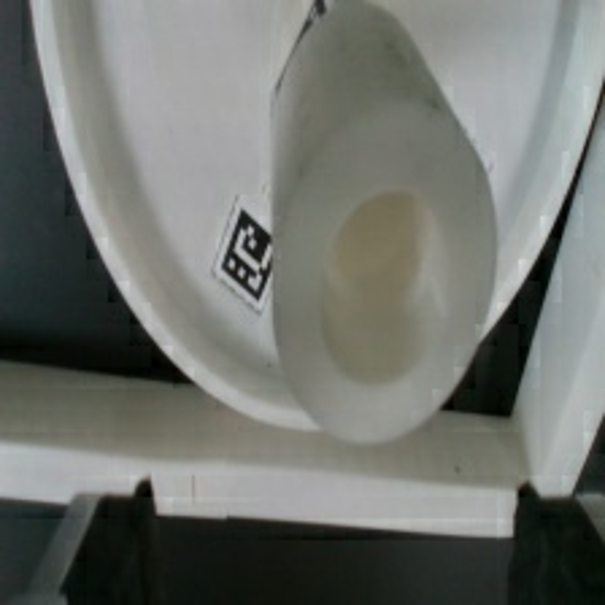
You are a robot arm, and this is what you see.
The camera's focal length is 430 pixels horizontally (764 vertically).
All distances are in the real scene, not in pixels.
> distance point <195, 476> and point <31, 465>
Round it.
8 cm
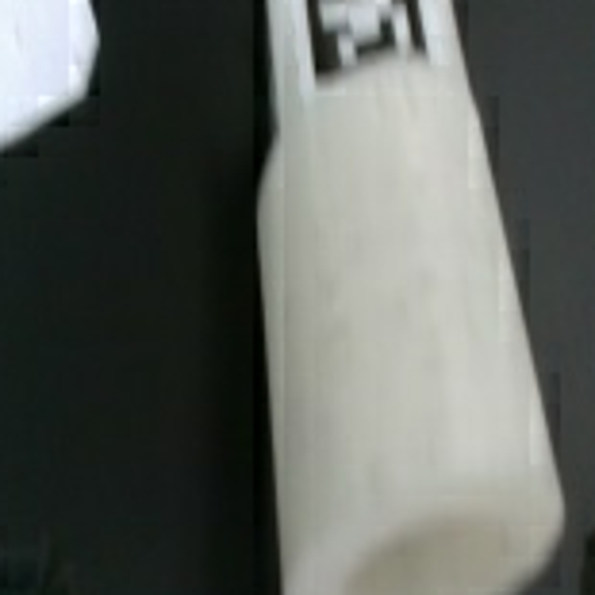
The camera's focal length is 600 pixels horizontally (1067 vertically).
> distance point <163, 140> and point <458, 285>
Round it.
8 cm
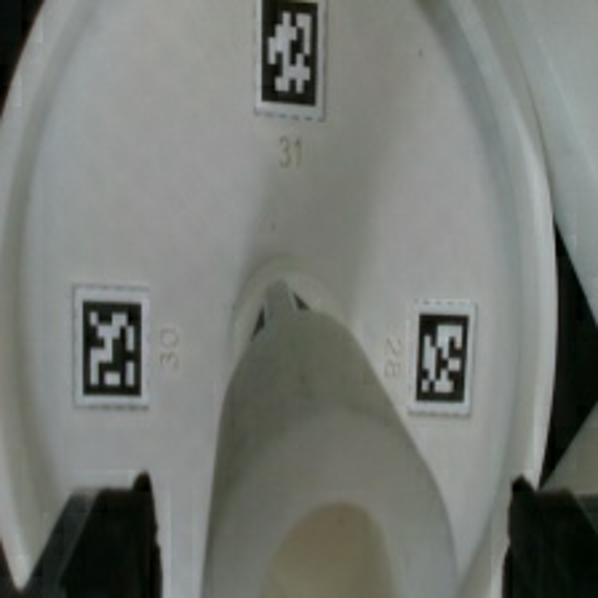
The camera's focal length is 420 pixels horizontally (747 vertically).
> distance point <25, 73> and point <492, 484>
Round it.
19 cm
